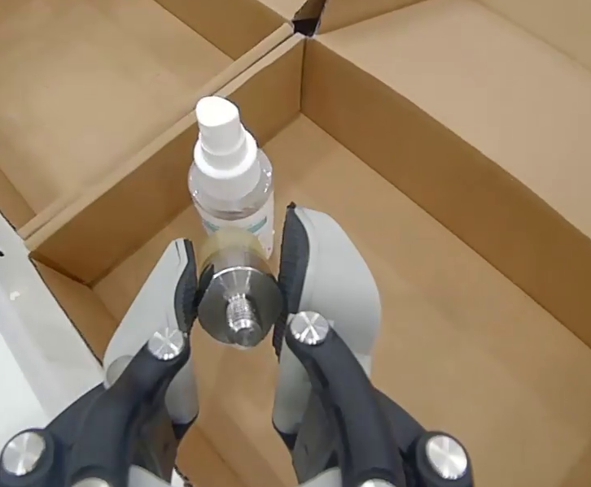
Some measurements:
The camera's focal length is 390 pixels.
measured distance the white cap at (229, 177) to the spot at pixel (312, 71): 14.4 centimeters
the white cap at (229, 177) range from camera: 15.3 centimeters
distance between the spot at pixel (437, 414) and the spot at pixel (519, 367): 5.8 centimeters
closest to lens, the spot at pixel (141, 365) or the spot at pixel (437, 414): the spot at pixel (141, 365)
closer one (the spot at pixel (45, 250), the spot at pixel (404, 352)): the spot at pixel (45, 250)
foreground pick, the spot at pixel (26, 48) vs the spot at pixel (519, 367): the spot at pixel (519, 367)
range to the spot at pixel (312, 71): 26.0 centimeters
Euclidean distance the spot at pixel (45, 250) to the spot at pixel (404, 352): 21.4 centimeters
